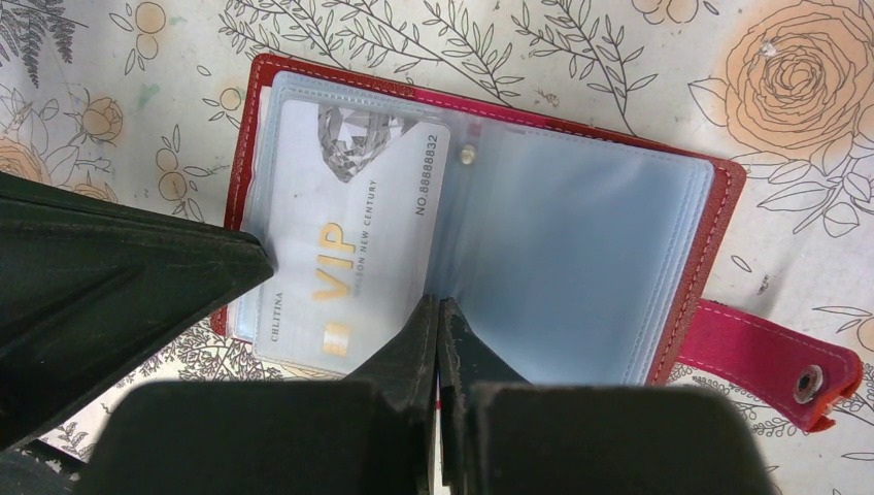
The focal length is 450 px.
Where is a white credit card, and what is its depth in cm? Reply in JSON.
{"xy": [359, 159], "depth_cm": 13.8}
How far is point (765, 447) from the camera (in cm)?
14.0
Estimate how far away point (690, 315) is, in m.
0.133
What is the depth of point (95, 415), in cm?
19.8
